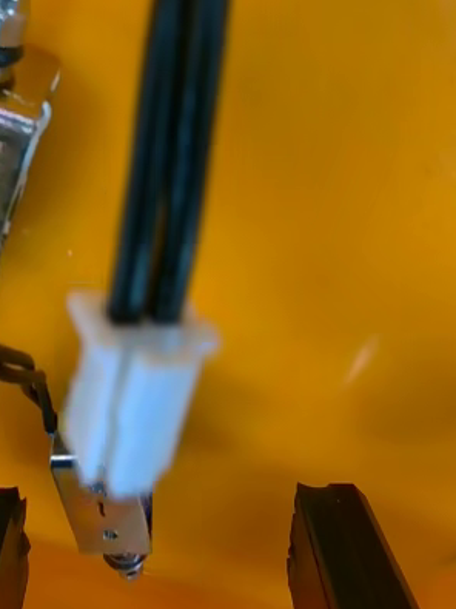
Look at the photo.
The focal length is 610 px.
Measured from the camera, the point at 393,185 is 8.0 centimetres away.
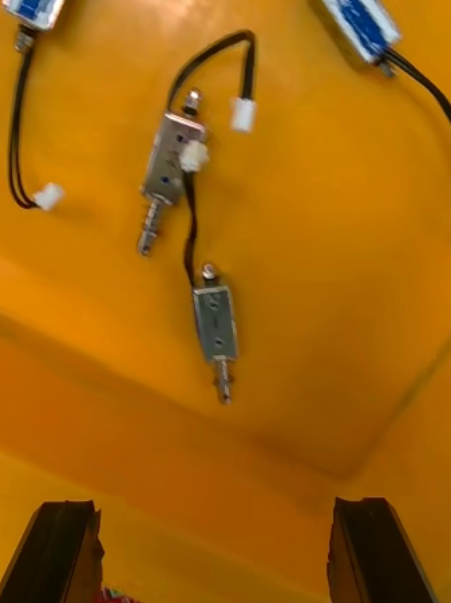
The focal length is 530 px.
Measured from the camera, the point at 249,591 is 17.7 centimetres away.
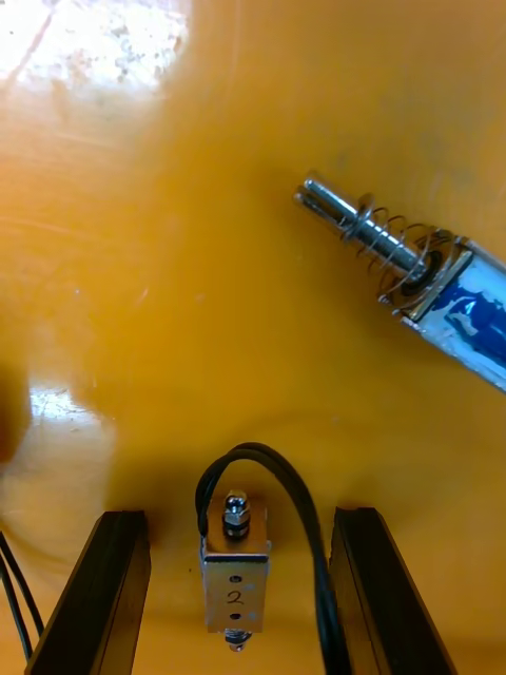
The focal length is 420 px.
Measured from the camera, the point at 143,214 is 6.8 centimetres away.
